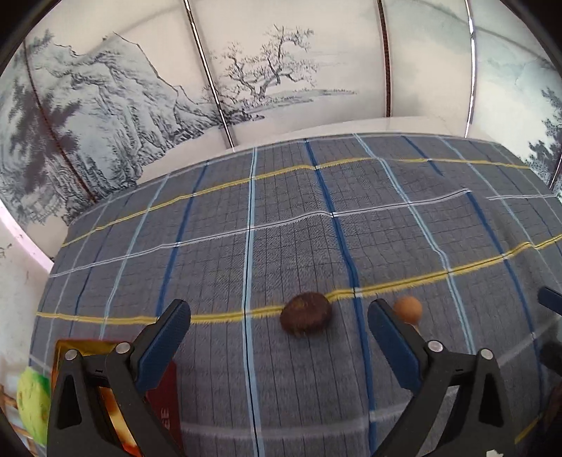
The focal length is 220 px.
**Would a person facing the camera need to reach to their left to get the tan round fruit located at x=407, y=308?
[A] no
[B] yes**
[B] yes

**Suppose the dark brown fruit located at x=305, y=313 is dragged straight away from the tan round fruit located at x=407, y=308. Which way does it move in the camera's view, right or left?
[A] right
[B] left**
[B] left

